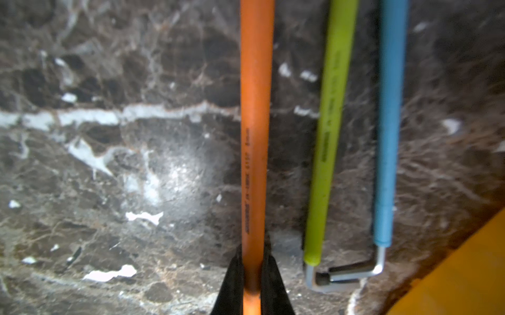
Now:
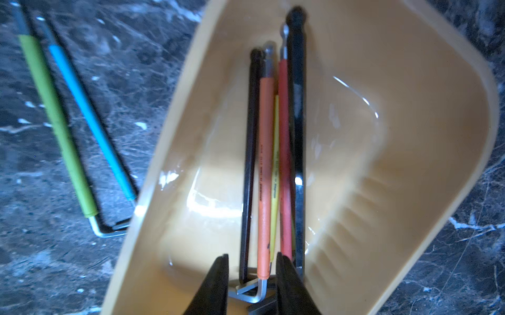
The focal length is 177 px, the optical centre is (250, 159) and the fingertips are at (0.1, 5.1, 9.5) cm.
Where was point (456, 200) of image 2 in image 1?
out of view
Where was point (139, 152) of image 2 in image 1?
[420, 171]
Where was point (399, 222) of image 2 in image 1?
out of view
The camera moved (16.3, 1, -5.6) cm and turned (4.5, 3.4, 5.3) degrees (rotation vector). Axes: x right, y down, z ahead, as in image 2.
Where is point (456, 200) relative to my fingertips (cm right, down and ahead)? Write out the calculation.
In image 1: out of view, so can't triangulate
Depth ≈ 10.0 cm
Right of the camera ≈ 11.7 cm
Down from the camera ≈ 2.1 cm
From the fingertips = (right, down, depth) − fingertips = (11.7, 2.1, 10.0) − (0.1, 5.1, 9.5) = (11.6, -3.0, 0.5) cm
Between the fingers? no
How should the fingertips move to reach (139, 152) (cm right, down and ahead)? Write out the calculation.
In image 1: (420, 171)
Lens distortion: small
Without the rotation = (420, 171) rotated by (-4.5, -3.4, -5.3) degrees = (403, 169)
Shift in x = 403 − 139 = 264 px
Pixels from centre = 403 − 250 = 153 px
Depth = (focal length × move right − pixels from centre × move ahead) / shift = (177 × 16.3 − 153 × (-5.6)) / 264 = (2885.1 − (-856.8)) / 264 = 3741.9 / 264 = 14.2 cm
Right of the camera = (x − centre x) × depth / focal length = (139 − 250) × 14.2 / 177 = -8.9 cm
Down from the camera = (y − centre y) × depth / focal length = (152 − 159) × 14.2 / 177 = -0.6 cm
From the fingertips = (right, down, depth) − fingertips = (-8.9, -0.6, 14.2) − (0.1, 5.1, 9.5) = (-9.0, -5.7, 4.7) cm
Between the fingers? no
